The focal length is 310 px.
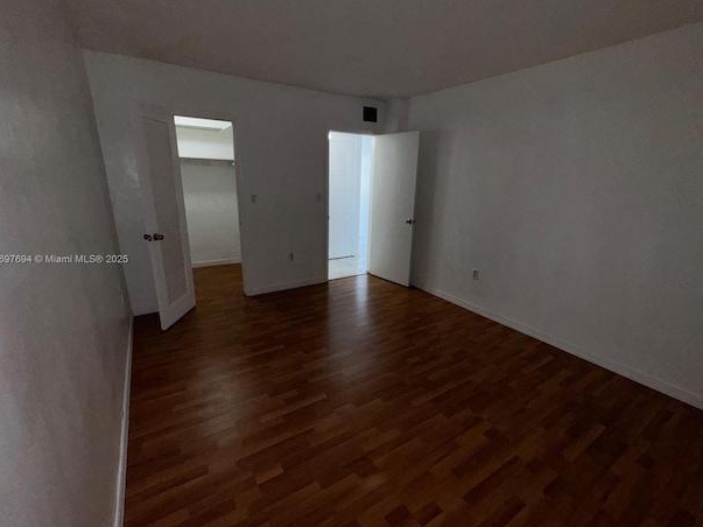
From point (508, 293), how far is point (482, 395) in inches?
53.4

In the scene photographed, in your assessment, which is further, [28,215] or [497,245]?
[497,245]

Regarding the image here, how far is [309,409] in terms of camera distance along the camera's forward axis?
1.96m

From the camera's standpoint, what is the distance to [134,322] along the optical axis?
3043 mm

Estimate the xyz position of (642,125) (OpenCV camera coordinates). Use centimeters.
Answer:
(201, -95, 215)

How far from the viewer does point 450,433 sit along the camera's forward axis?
181 centimetres

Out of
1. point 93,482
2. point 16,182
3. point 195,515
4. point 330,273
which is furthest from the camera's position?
point 330,273

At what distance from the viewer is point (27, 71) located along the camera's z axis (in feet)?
3.44

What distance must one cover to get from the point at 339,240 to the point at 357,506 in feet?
14.3

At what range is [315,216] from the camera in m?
3.99

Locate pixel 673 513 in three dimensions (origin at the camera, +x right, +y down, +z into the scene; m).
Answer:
(1.44, 1.11, 1.41)

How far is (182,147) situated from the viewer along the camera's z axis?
173 inches

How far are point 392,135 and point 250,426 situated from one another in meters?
3.52

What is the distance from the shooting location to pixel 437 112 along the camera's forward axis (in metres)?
3.59

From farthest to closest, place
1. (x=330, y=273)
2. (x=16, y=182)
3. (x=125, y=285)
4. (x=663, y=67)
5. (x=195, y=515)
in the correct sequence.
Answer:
(x=330, y=273), (x=125, y=285), (x=663, y=67), (x=195, y=515), (x=16, y=182)

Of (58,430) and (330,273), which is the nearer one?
(58,430)

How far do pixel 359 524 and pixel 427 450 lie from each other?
0.53 metres

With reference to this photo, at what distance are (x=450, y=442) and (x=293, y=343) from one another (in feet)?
4.81

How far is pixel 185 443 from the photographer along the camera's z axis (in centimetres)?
169

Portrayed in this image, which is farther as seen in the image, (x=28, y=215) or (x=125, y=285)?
(x=125, y=285)

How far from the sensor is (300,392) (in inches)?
83.2

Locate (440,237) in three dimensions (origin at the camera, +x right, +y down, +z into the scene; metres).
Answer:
(1.06, -0.32, 3.77)

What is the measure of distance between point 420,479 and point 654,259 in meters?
2.18
